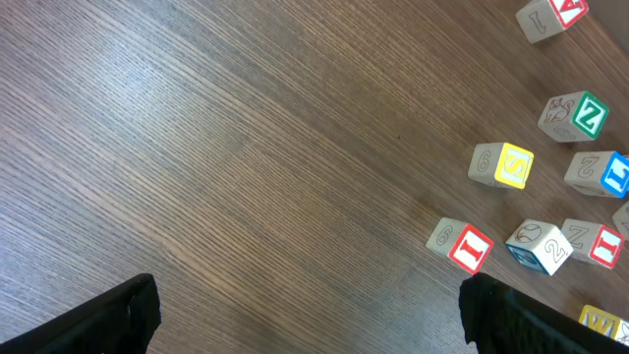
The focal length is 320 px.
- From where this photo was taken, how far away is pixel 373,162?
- 0.250 meters
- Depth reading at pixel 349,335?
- 0.251 meters
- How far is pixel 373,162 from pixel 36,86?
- 0.232 meters
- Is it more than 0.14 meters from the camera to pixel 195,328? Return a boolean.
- true
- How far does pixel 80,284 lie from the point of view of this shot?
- 0.208 meters
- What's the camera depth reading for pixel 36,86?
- 0.199 meters
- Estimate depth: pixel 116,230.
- 0.212 meters
